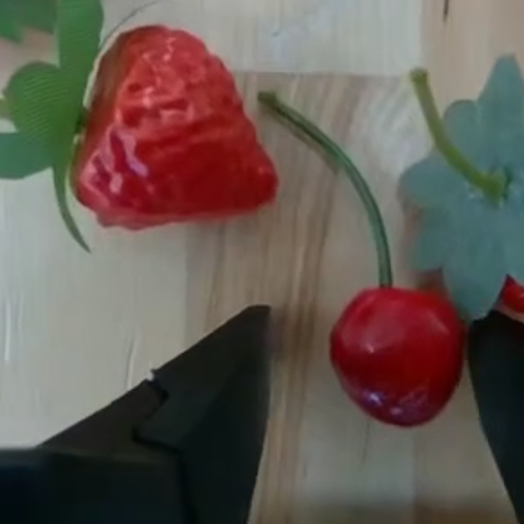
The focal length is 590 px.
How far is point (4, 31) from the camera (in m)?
0.096
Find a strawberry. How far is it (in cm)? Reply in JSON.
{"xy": [171, 162], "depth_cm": 8.8}
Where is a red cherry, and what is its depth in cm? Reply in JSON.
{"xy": [398, 330], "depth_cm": 9.2}
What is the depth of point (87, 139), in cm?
8.7
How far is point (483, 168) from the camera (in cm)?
9.6
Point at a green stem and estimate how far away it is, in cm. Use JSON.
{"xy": [267, 98], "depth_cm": 11.1}
